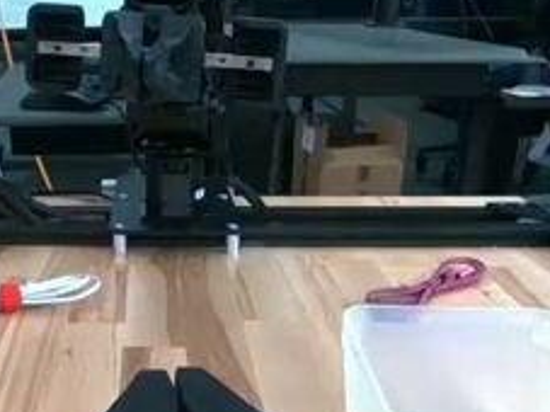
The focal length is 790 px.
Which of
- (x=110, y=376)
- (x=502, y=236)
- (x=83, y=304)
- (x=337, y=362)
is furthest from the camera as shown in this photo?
(x=502, y=236)

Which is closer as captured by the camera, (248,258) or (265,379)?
(265,379)

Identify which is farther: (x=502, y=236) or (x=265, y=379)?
(x=502, y=236)

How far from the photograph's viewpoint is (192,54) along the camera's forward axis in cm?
55.2

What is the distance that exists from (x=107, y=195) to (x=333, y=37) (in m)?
0.688

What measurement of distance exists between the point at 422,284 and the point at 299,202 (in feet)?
0.832

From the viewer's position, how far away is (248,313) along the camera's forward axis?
616mm

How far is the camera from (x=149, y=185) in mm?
756

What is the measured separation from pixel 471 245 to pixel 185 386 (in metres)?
0.739

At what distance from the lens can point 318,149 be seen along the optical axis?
3.448 meters

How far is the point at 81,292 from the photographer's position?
0.622 metres

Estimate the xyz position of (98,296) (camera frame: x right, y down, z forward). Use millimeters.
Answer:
(-143, 73, 624)

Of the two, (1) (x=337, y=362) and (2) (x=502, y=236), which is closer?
(1) (x=337, y=362)

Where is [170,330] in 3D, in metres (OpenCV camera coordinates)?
(-0.077, 0.092, 0.575)

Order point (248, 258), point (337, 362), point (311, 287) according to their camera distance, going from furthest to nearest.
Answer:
point (248, 258) > point (311, 287) > point (337, 362)

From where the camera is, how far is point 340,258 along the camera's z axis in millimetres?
758

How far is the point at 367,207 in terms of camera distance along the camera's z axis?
87.1cm

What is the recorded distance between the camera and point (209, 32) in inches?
23.72

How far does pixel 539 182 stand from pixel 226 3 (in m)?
3.147

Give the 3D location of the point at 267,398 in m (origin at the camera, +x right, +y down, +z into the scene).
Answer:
(-0.005, 0.120, 0.493)

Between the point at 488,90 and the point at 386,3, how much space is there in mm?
515

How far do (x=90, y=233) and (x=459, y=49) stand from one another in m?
0.724

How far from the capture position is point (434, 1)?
3.620 metres
